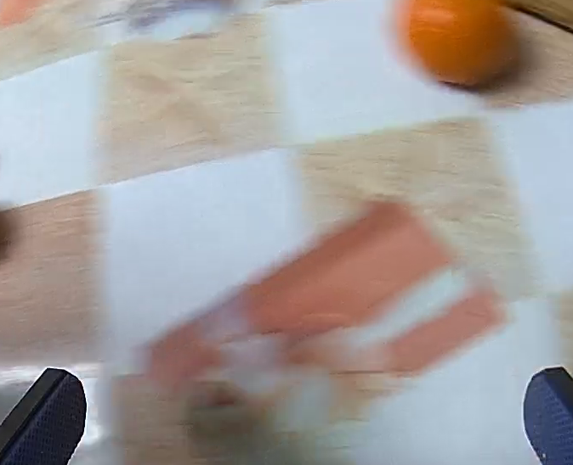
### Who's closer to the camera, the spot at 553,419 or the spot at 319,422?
spot at 553,419

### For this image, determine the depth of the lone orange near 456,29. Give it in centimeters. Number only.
14.7

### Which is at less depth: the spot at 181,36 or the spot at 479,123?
spot at 479,123

